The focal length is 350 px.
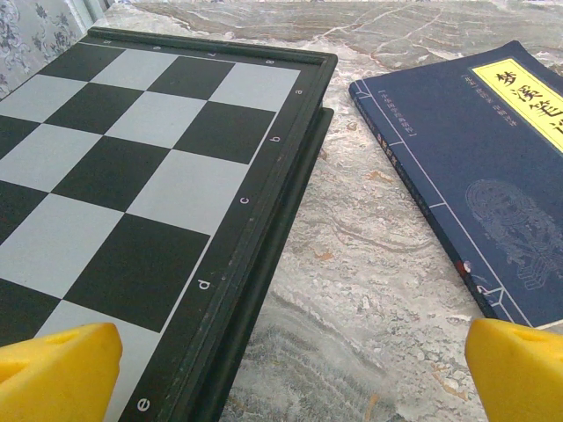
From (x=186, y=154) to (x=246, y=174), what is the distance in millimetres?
33

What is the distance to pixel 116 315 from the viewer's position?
0.12m

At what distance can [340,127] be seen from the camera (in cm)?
23.0

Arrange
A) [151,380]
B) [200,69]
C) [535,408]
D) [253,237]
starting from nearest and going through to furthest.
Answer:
[535,408] → [151,380] → [253,237] → [200,69]

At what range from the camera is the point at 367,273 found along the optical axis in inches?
6.52

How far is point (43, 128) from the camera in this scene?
0.18 meters

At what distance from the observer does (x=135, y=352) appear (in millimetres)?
109

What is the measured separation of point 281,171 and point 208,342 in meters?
0.08

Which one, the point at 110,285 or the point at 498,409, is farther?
the point at 110,285

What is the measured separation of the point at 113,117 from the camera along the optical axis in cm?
18.2

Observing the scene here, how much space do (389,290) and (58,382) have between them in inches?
5.13

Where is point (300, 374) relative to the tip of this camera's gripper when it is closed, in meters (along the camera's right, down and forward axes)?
(0.005, 0.031, 0.047)

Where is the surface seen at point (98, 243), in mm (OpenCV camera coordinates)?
(-73, 13, 134)

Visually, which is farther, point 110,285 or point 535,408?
point 110,285

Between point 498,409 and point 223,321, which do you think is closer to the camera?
point 498,409

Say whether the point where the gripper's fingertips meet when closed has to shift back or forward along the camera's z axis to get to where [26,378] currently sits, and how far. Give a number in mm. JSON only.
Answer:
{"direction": "back", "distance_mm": 29}

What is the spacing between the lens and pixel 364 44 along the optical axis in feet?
0.97

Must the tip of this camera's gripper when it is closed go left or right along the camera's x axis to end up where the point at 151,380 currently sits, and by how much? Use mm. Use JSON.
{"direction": "left", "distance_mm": 42}

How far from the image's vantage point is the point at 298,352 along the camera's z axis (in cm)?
14.5

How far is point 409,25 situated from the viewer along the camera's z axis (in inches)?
12.27

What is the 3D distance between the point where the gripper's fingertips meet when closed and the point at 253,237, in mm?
50

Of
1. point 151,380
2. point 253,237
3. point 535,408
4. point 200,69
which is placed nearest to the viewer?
point 535,408

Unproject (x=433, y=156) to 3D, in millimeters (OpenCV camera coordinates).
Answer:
(85, -32, 199)

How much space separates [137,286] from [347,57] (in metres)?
0.25

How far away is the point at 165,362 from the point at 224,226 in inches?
2.07

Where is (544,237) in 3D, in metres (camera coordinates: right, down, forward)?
(0.122, 0.012, 0.161)

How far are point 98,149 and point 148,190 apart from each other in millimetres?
42
